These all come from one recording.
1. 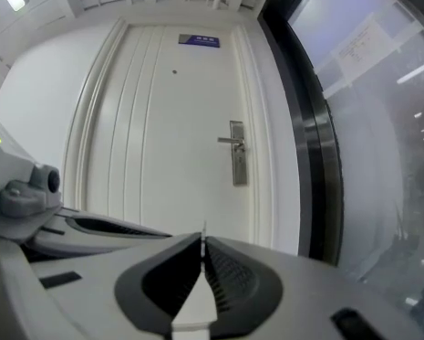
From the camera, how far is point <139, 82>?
about 0.61 m

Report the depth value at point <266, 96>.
about 0.71 m

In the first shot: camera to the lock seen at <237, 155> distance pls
about 0.66 m

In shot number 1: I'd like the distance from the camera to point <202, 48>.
about 0.72 m

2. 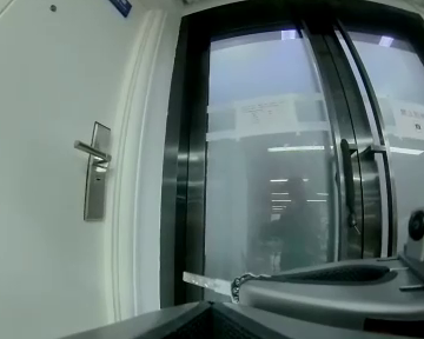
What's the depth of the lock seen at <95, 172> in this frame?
about 0.52 m

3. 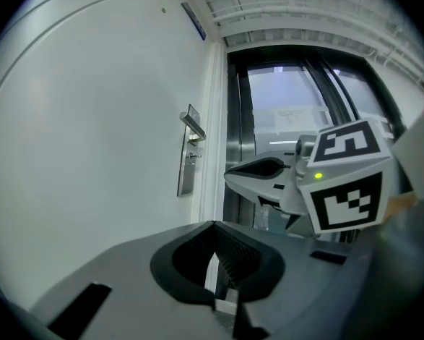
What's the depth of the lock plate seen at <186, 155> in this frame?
about 0.34 m

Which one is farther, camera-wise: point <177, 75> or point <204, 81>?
point <204, 81>

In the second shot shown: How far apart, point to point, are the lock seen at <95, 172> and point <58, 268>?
about 0.31 m

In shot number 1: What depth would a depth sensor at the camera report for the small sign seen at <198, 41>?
about 0.72 m

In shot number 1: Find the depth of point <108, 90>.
about 0.57 m

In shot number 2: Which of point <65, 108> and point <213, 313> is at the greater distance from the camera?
point <65, 108>

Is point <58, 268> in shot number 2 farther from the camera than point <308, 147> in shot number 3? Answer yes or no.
yes

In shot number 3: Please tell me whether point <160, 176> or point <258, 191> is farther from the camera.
point <160, 176>

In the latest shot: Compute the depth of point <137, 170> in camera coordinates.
about 0.20 m

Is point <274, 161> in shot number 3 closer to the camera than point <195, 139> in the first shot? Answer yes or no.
yes

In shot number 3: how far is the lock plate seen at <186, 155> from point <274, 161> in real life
about 0.26 m

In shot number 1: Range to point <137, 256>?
about 0.06 m

